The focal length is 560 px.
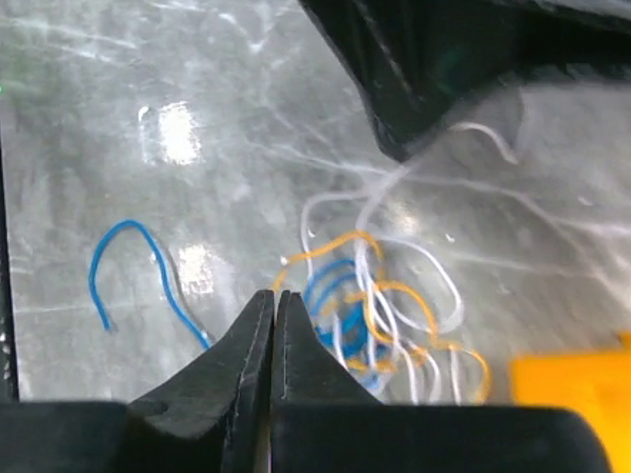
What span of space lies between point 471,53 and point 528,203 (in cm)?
13.0

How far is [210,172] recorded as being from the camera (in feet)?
0.78

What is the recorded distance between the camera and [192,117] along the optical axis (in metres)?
0.24

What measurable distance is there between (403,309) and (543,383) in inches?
2.41

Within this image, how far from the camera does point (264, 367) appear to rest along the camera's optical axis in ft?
0.31

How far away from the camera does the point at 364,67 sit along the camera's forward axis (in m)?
0.16

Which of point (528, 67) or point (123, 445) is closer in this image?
point (123, 445)

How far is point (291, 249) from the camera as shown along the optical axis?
0.765 feet

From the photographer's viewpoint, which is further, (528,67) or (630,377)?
(630,377)

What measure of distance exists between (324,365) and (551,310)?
163 millimetres

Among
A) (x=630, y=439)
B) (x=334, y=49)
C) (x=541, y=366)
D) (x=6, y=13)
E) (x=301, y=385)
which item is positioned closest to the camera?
(x=301, y=385)

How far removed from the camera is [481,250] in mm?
231

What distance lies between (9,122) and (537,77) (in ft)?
0.75

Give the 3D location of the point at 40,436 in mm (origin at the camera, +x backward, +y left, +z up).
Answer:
(-32, 16, -12)

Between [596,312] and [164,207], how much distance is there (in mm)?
182

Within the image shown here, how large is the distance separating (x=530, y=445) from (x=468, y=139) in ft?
0.71

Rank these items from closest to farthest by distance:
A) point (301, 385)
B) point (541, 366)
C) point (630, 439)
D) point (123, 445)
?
point (123, 445) < point (301, 385) < point (541, 366) < point (630, 439)

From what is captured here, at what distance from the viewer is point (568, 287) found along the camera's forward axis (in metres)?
0.23

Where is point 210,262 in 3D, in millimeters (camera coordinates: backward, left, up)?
(-233, 44, -11)

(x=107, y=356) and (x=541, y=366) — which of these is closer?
(x=541, y=366)

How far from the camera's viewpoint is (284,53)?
0.24 m

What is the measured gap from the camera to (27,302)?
23.3 cm

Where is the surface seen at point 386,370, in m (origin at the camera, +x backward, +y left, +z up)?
(-0.226, -0.028, -0.054)
